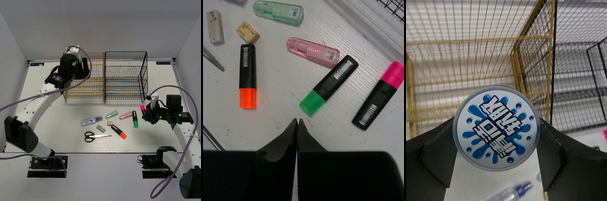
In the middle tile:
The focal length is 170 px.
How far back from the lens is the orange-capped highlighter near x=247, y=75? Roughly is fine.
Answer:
Close to 27 centimeters.
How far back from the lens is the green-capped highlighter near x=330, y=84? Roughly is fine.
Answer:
Close to 25 centimeters.
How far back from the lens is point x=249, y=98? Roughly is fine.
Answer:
Close to 27 centimeters.
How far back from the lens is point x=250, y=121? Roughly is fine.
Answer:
Close to 28 centimeters.
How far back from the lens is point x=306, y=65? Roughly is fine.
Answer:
Close to 27 centimeters.
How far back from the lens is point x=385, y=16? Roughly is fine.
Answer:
Close to 25 centimeters.
